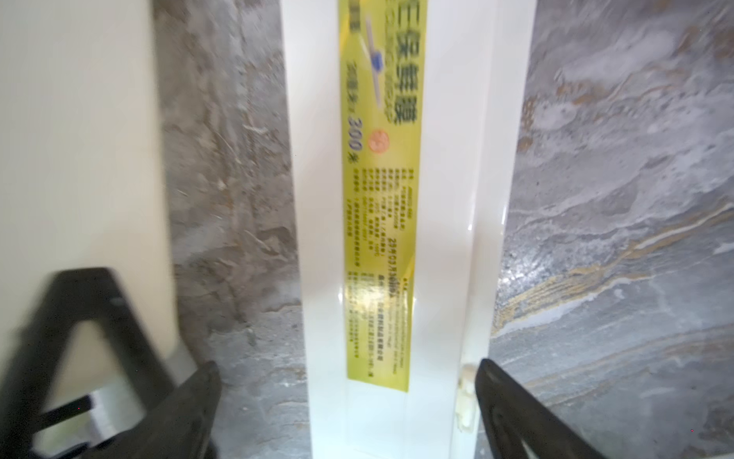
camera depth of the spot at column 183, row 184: 18.9 centimeters
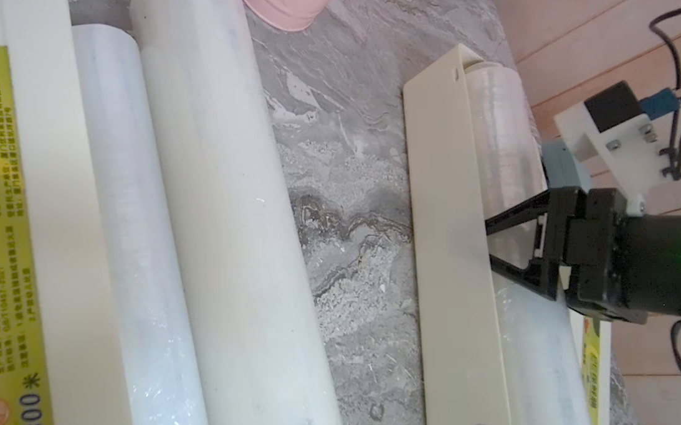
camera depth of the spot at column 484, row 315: 31.8 centimeters
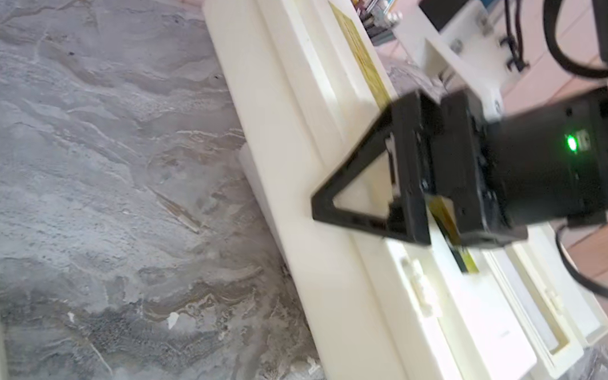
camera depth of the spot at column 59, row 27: 43.1 centimeters
